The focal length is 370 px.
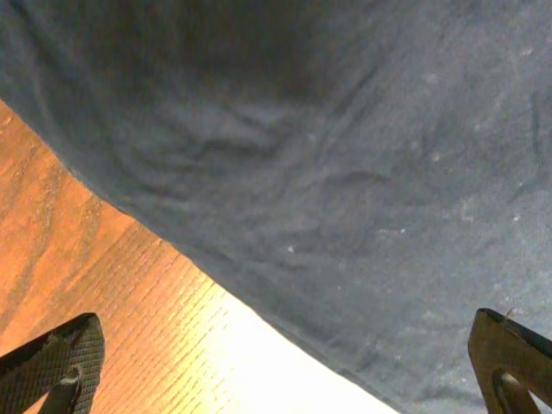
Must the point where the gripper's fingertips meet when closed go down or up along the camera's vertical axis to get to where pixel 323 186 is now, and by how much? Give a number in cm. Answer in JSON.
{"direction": "up", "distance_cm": 4.4}

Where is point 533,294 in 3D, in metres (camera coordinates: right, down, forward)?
(0.138, 0.047, 0.196)

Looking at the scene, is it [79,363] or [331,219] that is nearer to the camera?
[79,363]

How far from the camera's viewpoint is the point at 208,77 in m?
0.171

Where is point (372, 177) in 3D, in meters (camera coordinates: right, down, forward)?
(0.047, -0.014, 0.182)

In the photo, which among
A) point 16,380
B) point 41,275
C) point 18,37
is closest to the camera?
point 16,380

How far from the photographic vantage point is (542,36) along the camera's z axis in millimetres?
164

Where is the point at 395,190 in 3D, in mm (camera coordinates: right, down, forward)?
(59, -8, 183)

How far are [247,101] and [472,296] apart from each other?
15.4 centimetres

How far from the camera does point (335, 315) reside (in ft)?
0.657

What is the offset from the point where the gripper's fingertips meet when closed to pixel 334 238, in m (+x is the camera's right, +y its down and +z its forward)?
(0.028, -0.018, 0.095)

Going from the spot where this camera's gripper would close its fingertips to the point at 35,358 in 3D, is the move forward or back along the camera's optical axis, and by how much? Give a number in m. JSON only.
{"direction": "back", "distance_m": 0.020}

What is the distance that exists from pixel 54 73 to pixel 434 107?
177 millimetres

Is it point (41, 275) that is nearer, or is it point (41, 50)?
point (41, 50)

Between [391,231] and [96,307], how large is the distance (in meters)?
0.161

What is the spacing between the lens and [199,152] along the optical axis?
180 millimetres

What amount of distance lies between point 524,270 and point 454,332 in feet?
0.162

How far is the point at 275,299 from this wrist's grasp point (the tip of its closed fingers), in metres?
0.105

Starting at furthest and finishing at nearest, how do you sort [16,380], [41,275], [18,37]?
1. [41,275]
2. [18,37]
3. [16,380]

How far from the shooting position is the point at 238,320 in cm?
20.3

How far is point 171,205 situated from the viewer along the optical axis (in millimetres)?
186

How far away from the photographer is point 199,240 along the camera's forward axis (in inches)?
7.52

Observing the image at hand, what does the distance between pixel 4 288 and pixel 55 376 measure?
0.497 feet

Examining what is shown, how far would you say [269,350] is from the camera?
207mm

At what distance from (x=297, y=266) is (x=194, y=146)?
3.11 inches

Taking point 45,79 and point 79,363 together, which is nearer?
point 79,363

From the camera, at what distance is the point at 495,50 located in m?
0.166
